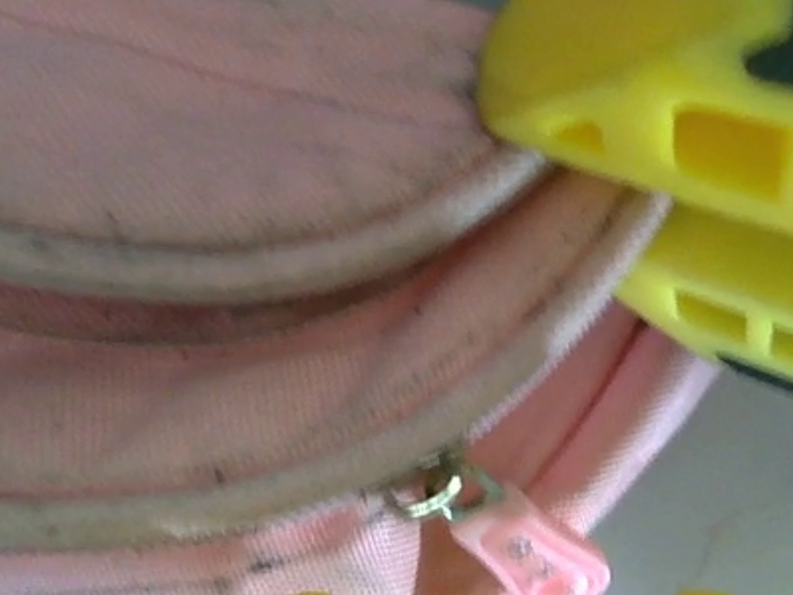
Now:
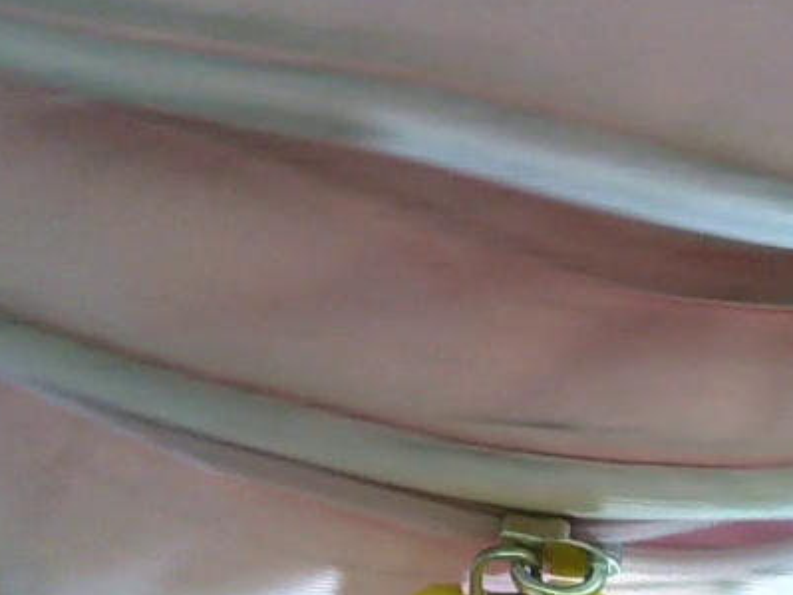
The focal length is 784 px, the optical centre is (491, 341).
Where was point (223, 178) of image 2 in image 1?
out of view
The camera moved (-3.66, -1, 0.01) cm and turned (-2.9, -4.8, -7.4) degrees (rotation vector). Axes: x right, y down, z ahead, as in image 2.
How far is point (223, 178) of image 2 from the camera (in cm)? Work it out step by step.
Same point in image 1: out of view, so can't triangulate
Estimated depth ≈ 9.5 cm
